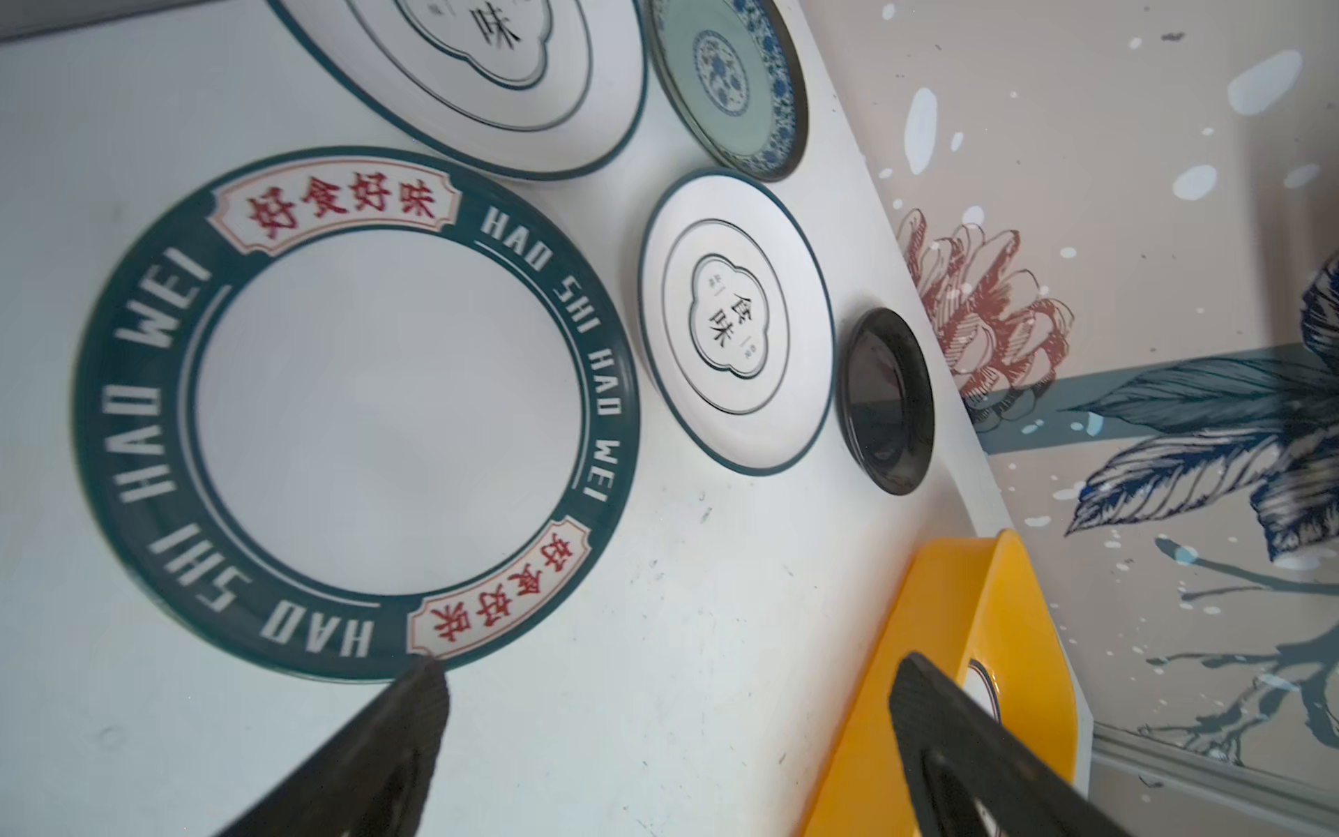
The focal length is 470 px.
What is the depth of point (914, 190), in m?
0.457
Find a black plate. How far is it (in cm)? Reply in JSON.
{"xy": [886, 396], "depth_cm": 42.2}
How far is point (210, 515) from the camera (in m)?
0.142
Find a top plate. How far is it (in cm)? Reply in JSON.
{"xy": [513, 82], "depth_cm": 22.4}
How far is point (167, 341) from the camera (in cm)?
13.8
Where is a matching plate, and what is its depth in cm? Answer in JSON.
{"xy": [736, 309], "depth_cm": 31.5}
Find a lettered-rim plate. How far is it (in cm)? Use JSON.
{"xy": [290, 623], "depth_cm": 14.8}
